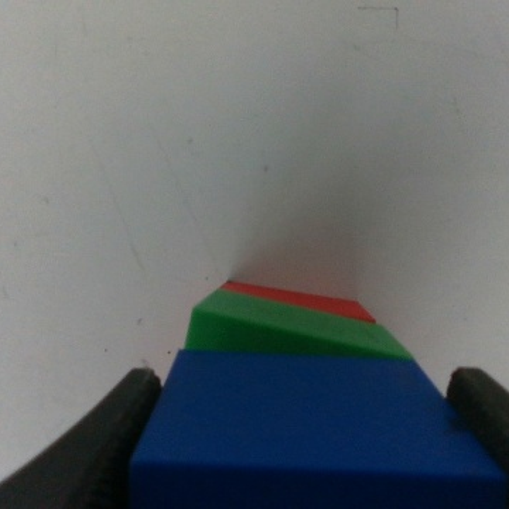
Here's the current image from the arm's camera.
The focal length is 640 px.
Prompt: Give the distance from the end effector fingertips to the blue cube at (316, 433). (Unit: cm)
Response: 1.7 centimetres

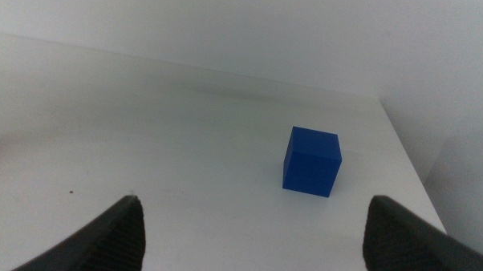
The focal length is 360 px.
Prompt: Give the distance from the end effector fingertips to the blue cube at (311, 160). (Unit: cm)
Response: 25.0 centimetres

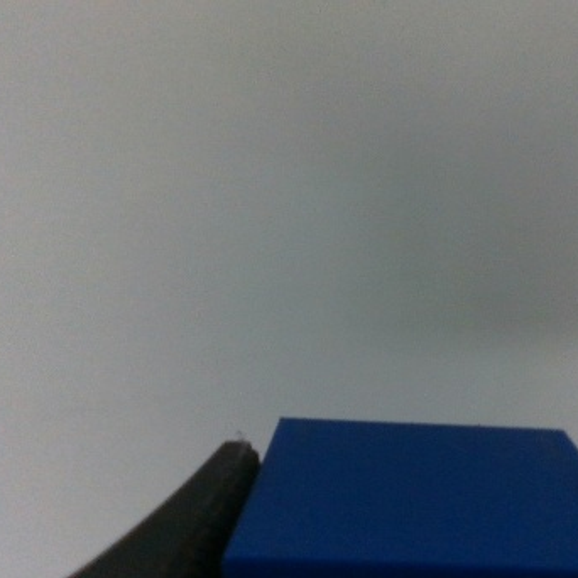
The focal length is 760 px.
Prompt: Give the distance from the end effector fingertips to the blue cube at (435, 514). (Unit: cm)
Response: 1.7 centimetres

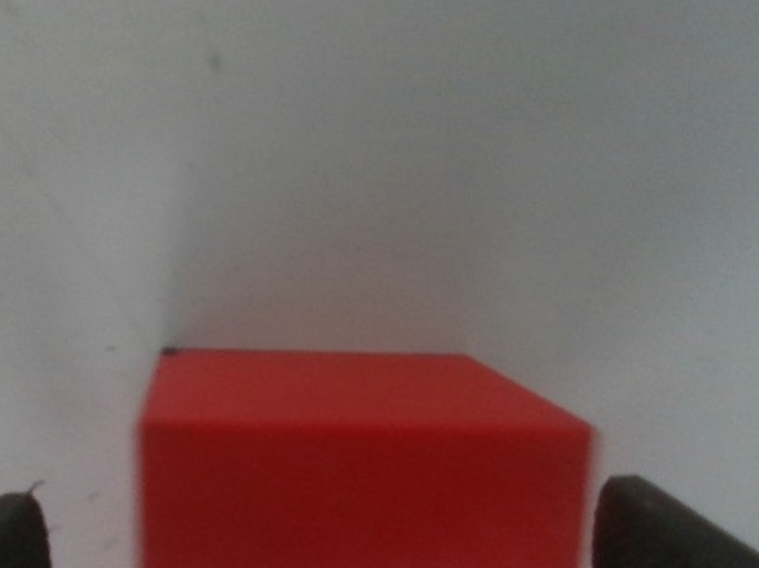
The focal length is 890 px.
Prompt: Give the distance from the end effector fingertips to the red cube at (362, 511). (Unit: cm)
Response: 1.2 centimetres

